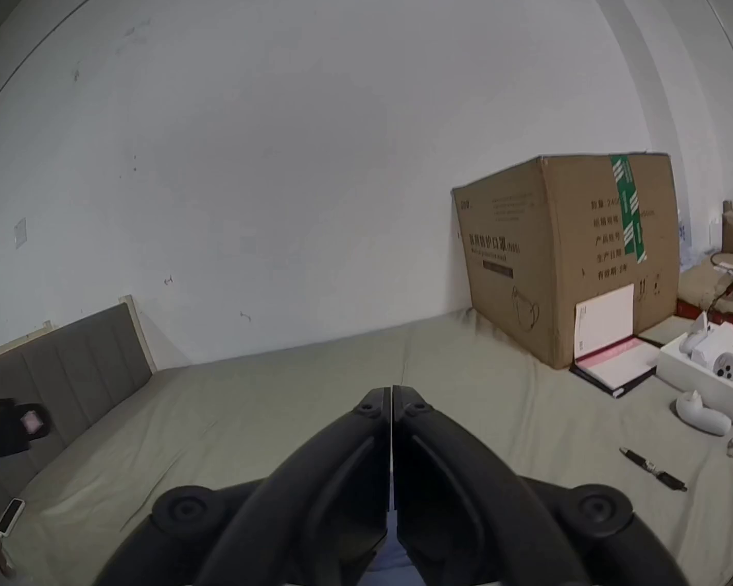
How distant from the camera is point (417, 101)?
0.99 m

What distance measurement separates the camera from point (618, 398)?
1.336ft

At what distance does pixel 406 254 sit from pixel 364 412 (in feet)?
3.48

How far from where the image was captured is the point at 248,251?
3.609ft

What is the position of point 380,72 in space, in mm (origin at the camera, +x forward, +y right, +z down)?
(959, 43, -887)

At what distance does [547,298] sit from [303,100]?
110.4 centimetres

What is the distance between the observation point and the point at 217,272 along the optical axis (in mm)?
1113

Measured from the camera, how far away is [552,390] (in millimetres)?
518

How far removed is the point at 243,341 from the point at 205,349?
207 millimetres

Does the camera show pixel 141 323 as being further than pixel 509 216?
Yes

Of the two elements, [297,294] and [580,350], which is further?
[297,294]

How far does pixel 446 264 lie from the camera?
113.7 centimetres

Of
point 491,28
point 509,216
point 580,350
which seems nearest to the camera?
point 580,350

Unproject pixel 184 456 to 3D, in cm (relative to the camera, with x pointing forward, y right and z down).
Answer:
(54.3, -43.5, 39.2)

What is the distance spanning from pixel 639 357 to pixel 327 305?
104.4 cm

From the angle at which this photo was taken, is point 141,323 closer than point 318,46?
No

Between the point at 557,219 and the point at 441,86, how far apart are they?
841 millimetres

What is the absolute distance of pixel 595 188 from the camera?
492mm

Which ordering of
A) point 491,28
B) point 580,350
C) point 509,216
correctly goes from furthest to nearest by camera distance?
point 491,28, point 509,216, point 580,350

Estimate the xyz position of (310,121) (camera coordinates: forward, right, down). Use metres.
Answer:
(1.000, -0.229, -0.665)

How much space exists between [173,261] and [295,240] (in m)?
0.57

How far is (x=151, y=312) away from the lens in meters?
1.14

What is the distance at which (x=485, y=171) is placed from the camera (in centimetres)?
104.8
